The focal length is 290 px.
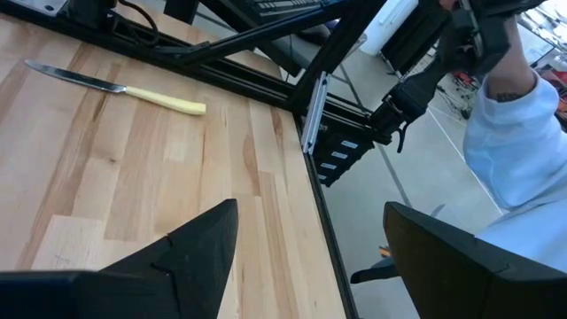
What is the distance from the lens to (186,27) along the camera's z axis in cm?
57.5

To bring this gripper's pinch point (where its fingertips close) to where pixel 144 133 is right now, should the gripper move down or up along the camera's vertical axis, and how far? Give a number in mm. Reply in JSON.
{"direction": "up", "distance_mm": 56}

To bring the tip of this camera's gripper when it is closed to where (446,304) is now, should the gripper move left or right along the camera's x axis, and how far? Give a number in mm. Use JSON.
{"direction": "right", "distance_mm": 31}

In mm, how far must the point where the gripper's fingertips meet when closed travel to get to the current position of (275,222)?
284

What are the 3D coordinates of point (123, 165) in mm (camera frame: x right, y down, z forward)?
(-184, 4, 324)

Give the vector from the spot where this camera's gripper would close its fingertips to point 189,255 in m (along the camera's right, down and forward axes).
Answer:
(-0.032, 0.002, -0.045)

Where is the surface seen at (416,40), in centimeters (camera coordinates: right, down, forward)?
(172.5, -160.7, 375.7)

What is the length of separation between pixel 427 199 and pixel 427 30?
2.391 m

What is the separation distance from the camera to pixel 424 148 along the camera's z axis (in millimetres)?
3183

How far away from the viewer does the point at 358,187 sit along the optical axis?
2.099 meters

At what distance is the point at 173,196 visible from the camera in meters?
0.332

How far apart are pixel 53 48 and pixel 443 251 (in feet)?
1.607

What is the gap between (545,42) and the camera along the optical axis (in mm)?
4049

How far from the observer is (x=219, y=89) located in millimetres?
507

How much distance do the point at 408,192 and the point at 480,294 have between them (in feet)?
8.305

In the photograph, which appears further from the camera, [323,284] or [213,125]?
[213,125]

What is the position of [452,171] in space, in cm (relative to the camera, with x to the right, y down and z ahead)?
(183.4, 10.3, 314.5)

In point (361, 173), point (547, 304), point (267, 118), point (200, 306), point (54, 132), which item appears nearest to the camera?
point (547, 304)

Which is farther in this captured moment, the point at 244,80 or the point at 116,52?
the point at 244,80

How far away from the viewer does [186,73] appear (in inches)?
18.81

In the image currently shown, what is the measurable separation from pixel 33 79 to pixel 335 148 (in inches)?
21.14

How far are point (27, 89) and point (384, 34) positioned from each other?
4.300 metres

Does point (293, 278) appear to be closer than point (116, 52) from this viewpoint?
Yes

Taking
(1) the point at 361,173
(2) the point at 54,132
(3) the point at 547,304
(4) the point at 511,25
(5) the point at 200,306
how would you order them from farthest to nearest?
1. (1) the point at 361,173
2. (4) the point at 511,25
3. (2) the point at 54,132
4. (5) the point at 200,306
5. (3) the point at 547,304

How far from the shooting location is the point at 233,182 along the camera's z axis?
1.279 ft

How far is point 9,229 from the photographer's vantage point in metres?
0.235

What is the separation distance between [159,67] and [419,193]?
2.467 meters
